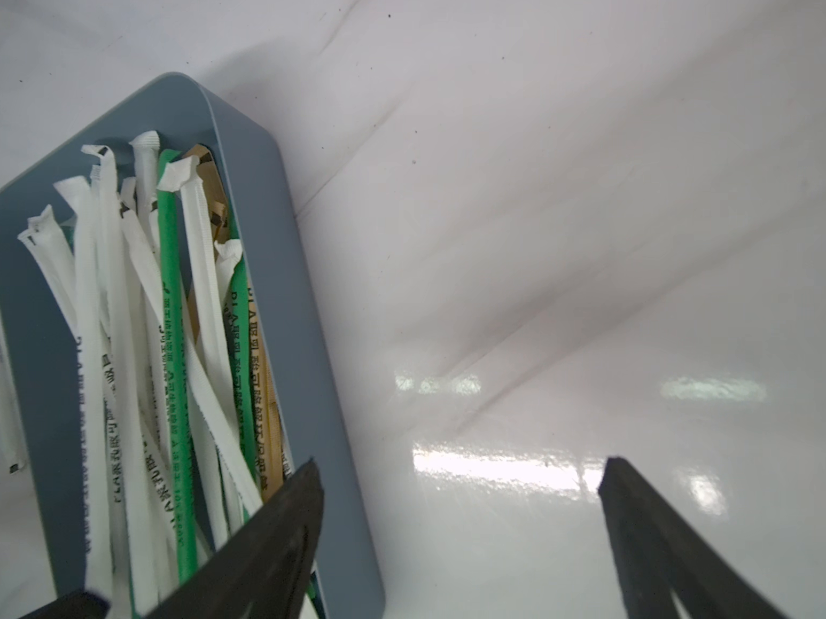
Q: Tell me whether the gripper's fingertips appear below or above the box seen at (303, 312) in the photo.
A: below
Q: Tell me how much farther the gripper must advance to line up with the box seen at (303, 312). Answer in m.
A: 0.086 meters
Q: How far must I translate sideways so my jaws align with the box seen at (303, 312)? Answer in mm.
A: left by 77 millimeters
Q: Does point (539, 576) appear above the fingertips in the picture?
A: no
